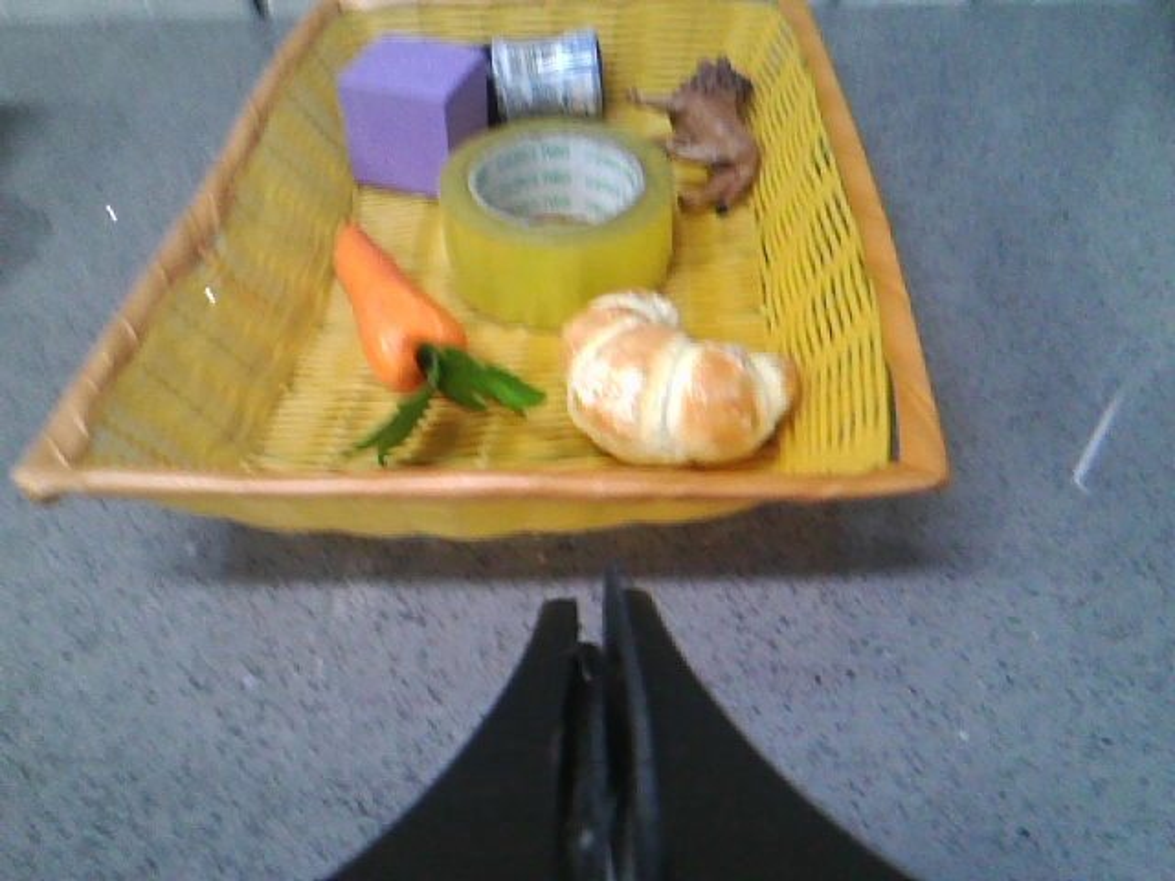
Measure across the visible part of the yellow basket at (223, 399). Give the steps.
Physical size ≈ 29.6 cm
Edges: (147, 268), (898, 268)
Size in pixels = 898 - 147 = 751 px
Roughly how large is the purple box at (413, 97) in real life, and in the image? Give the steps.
Physical size ≈ 8.2 cm
Edges: (399, 190), (423, 39)
Size in pixels = sqrt((423 - 399)^2 + (190 - 39)^2) = 153 px
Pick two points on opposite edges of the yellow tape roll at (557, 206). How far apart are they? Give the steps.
Physical size ≈ 10.2 cm
Edges: (446, 236), (672, 206)
Size in pixels = sqrt((672 - 446)^2 + (236 - 206)^2) = 228 px
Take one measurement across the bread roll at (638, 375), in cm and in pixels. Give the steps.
Physical size ≈ 8.8 cm
Edges: (563, 338), (765, 439)
Size in pixels = sqrt((765 - 563)^2 + (439 - 338)^2) = 226 px
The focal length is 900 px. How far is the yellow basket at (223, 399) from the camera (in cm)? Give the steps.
Distance from the camera = focal length * physical size / size in pixels = 900 * 29.6 / 751 = 35.5 cm
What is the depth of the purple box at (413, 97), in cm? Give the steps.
Distance from the camera = focal length * physical size / size in pixels = 900 * 8.2 / 153 = 48.2 cm
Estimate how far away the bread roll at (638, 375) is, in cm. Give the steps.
Distance from the camera = focal length * physical size / size in pixels = 900 * 8.8 / 226 = 35.0 cm
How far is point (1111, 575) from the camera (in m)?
0.335
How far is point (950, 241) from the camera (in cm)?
47.3
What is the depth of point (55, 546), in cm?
36.0
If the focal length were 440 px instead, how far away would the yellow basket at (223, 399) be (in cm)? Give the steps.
Distance from the camera = focal length * physical size / size in pixels = 440 * 29.6 / 751 = 17.3 cm
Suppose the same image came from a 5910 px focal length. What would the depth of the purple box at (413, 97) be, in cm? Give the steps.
Distance from the camera = focal length * physical size / size in pixels = 5910 * 8.2 / 153 = 316.7 cm
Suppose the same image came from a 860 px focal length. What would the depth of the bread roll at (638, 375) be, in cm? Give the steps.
Distance from the camera = focal length * physical size / size in pixels = 860 * 8.8 / 226 = 33.5 cm
